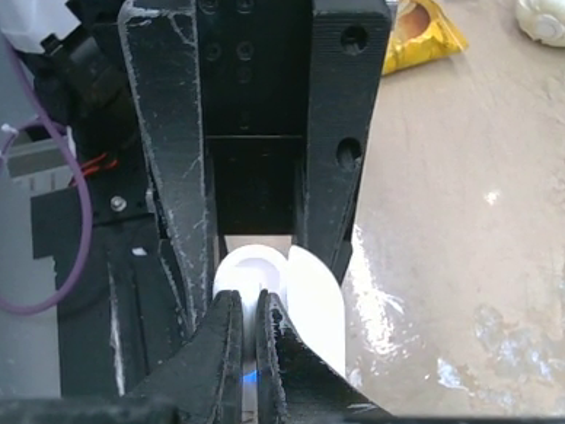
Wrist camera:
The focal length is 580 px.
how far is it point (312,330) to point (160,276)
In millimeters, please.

Roughly 351 millimeters.

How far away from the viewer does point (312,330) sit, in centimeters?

14.4 centimeters.

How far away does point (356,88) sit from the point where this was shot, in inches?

The depth is 6.6 inches.

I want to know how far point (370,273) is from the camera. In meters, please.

About 0.471 meters from the camera.

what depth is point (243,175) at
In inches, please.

The depth is 8.0 inches.

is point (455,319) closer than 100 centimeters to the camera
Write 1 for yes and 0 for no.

1

